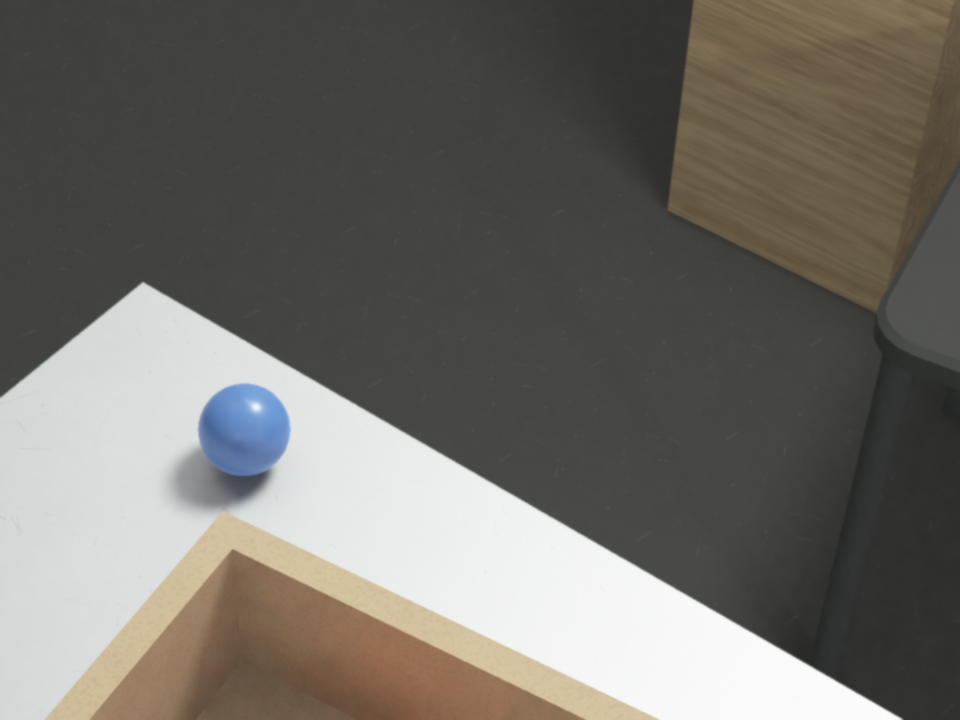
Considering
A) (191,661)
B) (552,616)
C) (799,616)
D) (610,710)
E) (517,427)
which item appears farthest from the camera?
(517,427)

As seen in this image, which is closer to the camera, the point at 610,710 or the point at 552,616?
the point at 610,710

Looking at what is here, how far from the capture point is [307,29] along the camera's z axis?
2.622 metres

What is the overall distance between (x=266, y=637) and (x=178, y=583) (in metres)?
0.056

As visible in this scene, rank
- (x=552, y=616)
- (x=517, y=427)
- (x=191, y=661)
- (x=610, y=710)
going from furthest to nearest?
1. (x=517, y=427)
2. (x=552, y=616)
3. (x=191, y=661)
4. (x=610, y=710)

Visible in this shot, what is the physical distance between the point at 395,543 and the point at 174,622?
14.5 centimetres

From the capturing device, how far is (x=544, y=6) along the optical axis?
105.06 inches

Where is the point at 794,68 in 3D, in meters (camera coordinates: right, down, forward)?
(0.317, -0.294, 2.173)

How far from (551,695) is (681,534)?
1.335 metres

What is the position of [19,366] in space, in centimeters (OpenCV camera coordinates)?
(-47.4, 0.7, 222.0)

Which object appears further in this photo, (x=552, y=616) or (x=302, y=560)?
(x=552, y=616)

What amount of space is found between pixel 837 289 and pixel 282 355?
60.0cm

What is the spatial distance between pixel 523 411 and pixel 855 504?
1.631ft

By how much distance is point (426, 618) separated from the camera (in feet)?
2.593

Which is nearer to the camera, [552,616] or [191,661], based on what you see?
[191,661]

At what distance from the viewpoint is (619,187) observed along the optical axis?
2.440m

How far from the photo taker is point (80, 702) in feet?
2.495

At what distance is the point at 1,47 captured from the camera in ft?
8.466

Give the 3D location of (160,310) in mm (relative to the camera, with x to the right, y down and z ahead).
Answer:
(-149, -23, 1002)

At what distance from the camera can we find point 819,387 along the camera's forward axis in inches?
87.93

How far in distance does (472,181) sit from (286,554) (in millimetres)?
1654

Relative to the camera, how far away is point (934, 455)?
217.3 centimetres

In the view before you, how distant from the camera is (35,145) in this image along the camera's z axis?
2.459 metres
